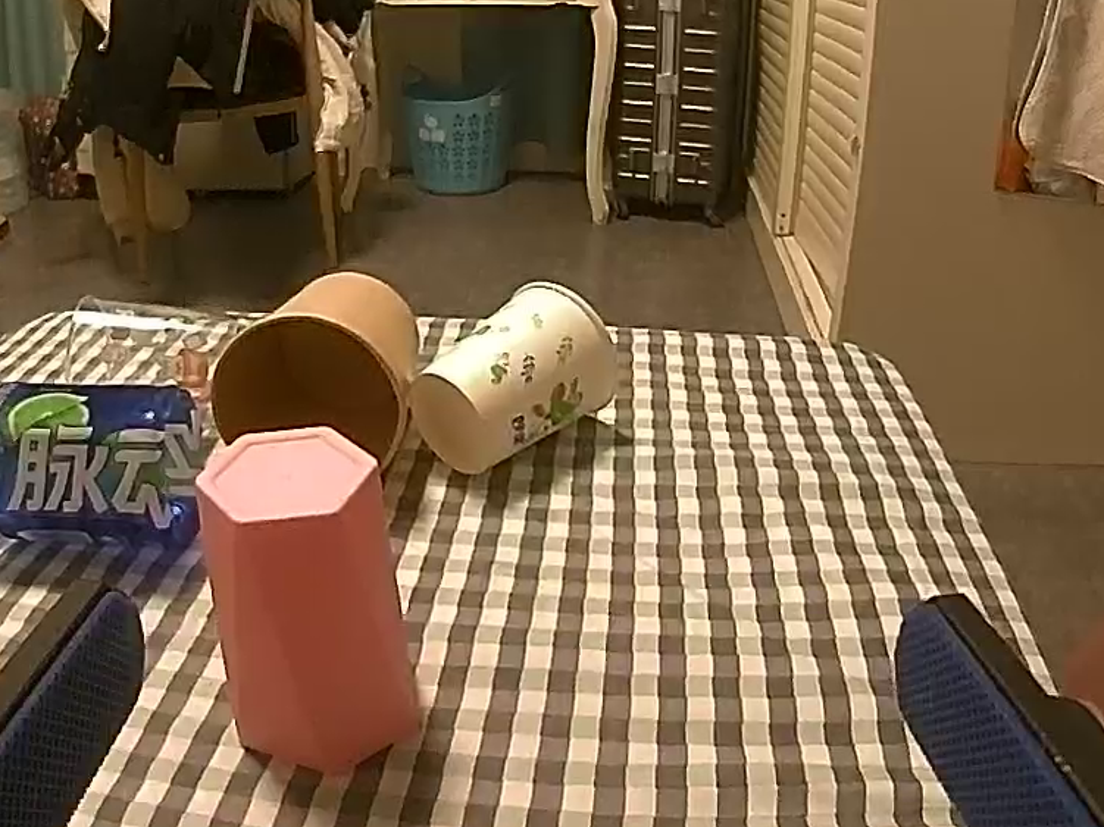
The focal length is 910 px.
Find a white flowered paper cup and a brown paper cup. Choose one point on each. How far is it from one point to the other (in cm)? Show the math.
White flowered paper cup: at (518, 375), depth ~ 40.5 cm
Brown paper cup: at (319, 375), depth ~ 44.0 cm
Difference across the image ~ 9.8 cm
Depth difference = 44.0 - 40.5 = 3.5 cm
Total distance = sqrt(difference across the image**2 + depth difference**2) = sqrt(9.8**2 + 3.5**2) = 10.4 cm
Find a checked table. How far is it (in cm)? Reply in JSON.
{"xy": [672, 742], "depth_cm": 27.1}
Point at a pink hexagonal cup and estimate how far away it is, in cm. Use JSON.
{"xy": [312, 595], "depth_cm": 23.8}
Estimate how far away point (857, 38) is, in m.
1.361
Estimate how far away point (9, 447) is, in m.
0.328
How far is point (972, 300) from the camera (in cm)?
121.3
